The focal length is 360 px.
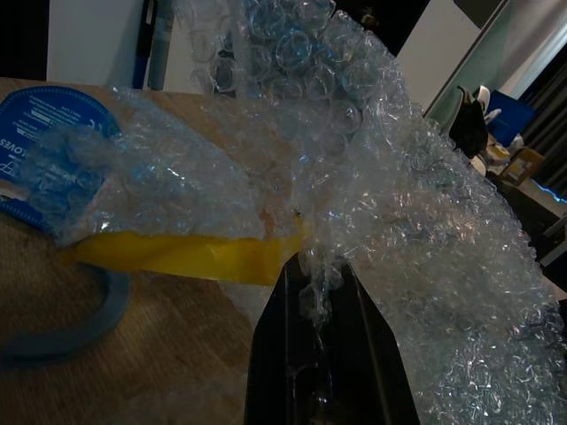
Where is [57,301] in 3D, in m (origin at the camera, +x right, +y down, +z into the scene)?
(-0.104, 0.044, 0.167)

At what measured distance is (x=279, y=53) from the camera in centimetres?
11.4

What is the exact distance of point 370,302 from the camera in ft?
0.25

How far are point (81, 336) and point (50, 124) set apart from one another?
0.11m

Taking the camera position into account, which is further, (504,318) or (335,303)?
(504,318)

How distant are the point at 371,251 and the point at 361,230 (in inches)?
0.40

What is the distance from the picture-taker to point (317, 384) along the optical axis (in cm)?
6.5

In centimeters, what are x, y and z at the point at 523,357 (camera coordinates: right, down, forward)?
(8.6, 5.4, 13.1)

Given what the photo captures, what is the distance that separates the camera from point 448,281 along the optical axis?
127 mm

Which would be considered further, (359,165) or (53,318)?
(53,318)

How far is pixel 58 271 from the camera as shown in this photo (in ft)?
0.58

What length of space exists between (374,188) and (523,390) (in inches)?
3.56

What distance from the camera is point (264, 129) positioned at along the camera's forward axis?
0.395 feet

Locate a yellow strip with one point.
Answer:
(187,257)

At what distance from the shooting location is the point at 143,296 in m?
0.19

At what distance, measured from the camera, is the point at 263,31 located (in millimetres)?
113

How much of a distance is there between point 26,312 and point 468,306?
180mm
